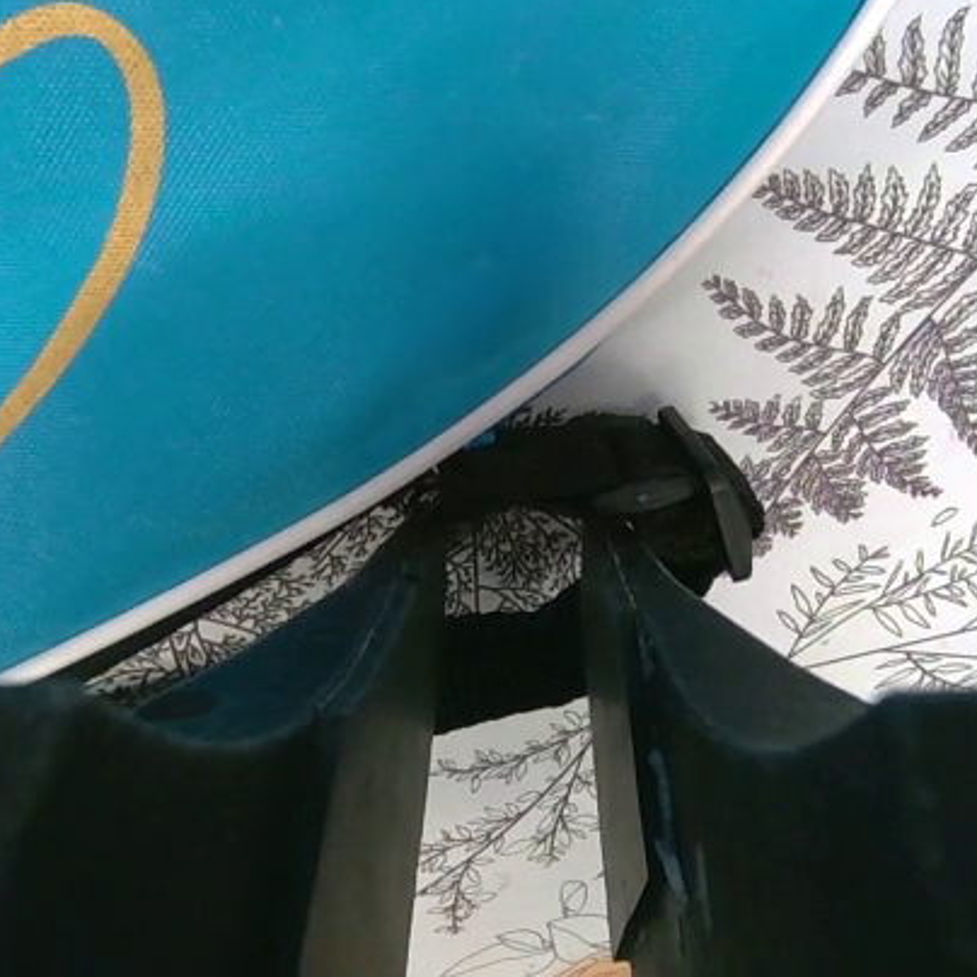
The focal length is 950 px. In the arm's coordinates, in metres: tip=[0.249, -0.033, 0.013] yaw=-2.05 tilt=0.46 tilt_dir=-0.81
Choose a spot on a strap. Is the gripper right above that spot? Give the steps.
Strap: at (661, 480)
Going straight down, the gripper lands at: (507, 513)
Error right in the image ≈ 0.022 m
Error up in the image ≈ 0.009 m
Image right, in the arm's axes = (cos(yaw), sin(yaw)) = (cos(-2.05), sin(-2.05)) = (-0.461, -0.887)
Image up, in the arm's axes = (-sin(yaw), cos(yaw)) = (0.887, -0.461)
Move = error right × image right + error up × image up = 0.022 × (-0.461, -0.887) + 0.009 × (0.887, -0.461) = (-0.002, -0.024) m
Goal = tip + move = (0.249, -0.033) + (-0.002, -0.024) = (0.247, -0.057) m
Length of the move = √((-0.002)² + (-0.024)²) = 0.024 m
Lined up (within 0.02 m)? 0.024 ≥ 0.02, so no
